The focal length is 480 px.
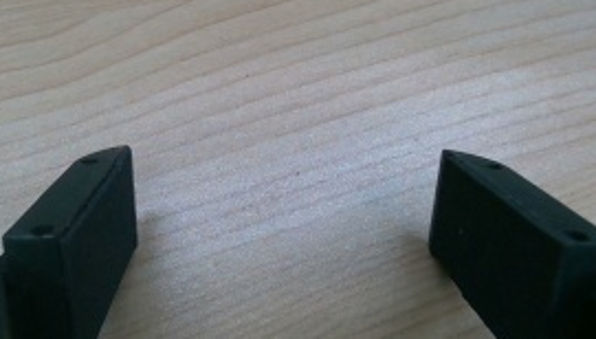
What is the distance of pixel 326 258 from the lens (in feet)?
0.373

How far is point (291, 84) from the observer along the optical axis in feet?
0.442

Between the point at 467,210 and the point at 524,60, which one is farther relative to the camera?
the point at 524,60

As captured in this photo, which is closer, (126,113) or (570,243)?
(570,243)

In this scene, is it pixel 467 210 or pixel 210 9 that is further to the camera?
pixel 210 9

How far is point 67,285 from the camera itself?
64 mm

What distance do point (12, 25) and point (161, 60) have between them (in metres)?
0.048

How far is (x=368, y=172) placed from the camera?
4.94 inches

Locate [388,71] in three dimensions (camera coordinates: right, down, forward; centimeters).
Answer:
(2.5, -2.8, 14.0)

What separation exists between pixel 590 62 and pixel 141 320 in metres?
0.143

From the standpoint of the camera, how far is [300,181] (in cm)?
12.2

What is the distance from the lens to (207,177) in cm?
11.9

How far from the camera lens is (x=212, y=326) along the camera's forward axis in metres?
0.104

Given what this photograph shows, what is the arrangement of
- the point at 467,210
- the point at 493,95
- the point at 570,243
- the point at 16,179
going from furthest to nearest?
the point at 493,95, the point at 16,179, the point at 467,210, the point at 570,243

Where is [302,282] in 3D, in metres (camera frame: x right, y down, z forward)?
(0.001, 0.026, 0.111)

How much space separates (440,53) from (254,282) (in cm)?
8.7

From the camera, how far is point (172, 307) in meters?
0.104

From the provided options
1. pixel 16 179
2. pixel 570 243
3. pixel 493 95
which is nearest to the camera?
pixel 570 243

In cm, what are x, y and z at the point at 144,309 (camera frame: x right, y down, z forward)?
(-3.4, 3.1, 10.3)

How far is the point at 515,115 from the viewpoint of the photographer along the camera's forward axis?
138 mm

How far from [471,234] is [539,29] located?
96mm

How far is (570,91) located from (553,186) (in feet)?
0.103
